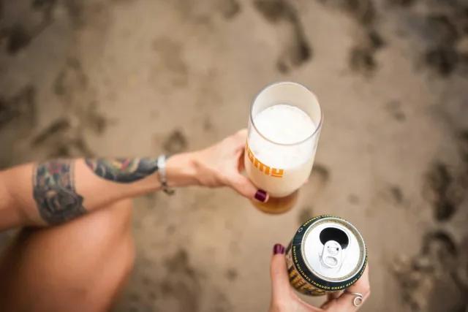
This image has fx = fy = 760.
how wide the glass of beer at pixel (282, 142) is?
A) 5.6 inches
B) 1.3 inches
C) 2.7 inches
Answer: C
is the aluminum beer can thinner than 1.3 inches across
A) No
B) Yes
Answer: A
Can you estimate how far the silver bracelet at pixel (163, 174) is from the glass of beer at pixel (282, 142)?
A) 6.6 inches
B) 10.4 inches
Answer: A
